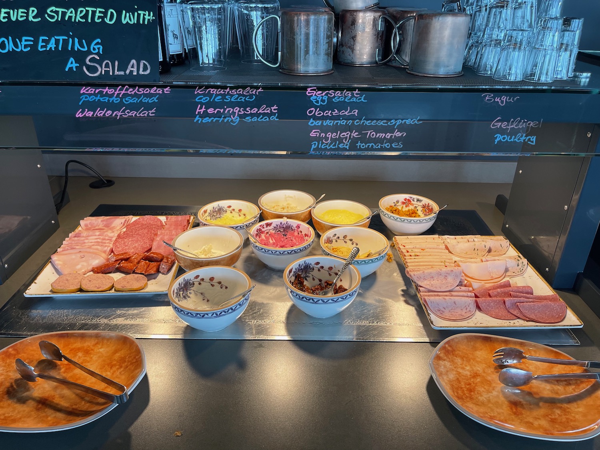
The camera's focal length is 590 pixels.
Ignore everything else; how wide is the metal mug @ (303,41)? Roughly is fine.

Approximately 0.11 m

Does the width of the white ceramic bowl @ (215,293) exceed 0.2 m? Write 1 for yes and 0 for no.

0

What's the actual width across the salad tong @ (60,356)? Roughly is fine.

Approximately 0.04 m

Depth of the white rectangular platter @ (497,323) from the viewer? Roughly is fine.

Approximately 1.00 m

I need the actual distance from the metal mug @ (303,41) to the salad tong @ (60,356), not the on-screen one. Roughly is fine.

Approximately 0.62 m

